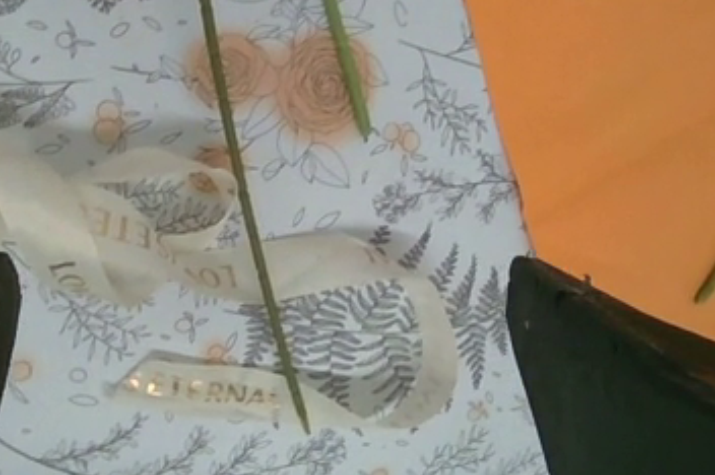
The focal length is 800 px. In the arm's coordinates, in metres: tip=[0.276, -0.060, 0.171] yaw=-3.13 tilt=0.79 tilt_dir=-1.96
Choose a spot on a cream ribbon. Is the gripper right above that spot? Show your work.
Cream ribbon: pixel (82, 238)
Going straight down, the gripper lands at: (102, 158)
Gap right in the picture ≈ -0.013 m
Gap up in the picture ≈ -0.023 m
Picture right, in the arm's axes = (cos(yaw), sin(yaw)) = (cos(-3.13), sin(-3.13)) = (-1.000, -0.012)
Picture up, in the arm's axes = (-sin(yaw), cos(yaw)) = (0.012, -1.000)
Move = gap right × picture right + gap up × picture up = -0.013 × (-1.000, -0.012) + (-0.023) × (0.012, -1.000) = (0.013, 0.023) m
Goal = tip + move = (0.276, -0.060) + (0.013, 0.023) = (0.289, -0.037) m
Distance to move = √(0.013² + 0.023²) = 0.026 m
Lined up (within 0.02 m)? 0.026 ≥ 0.02, so no
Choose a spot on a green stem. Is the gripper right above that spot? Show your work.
Green stem: pixel (248, 218)
Going straight down, the gripper lands at: (102, 158)
Gap right in the picture ≈ 0.054 m
Gap up in the picture ≈ -0.025 m
Picture right, in the arm's axes = (cos(yaw), sin(yaw)) = (cos(-3.13), sin(-3.13)) = (-1.000, -0.012)
Picture up, in the arm's axes = (-sin(yaw), cos(yaw)) = (0.012, -1.000)
Move = gap right × picture right + gap up × picture up = 0.054 × (-1.000, -0.012) + (-0.025) × (0.012, -1.000) = (-0.054, 0.024) m
Goal = tip + move = (0.276, -0.060) + (-0.054, 0.024) = (0.222, -0.036) m
Distance to move = √((-0.054)² + 0.024²) = 0.059 m
Lined up (within 0.02 m)? 0.059 ≥ 0.02, so no
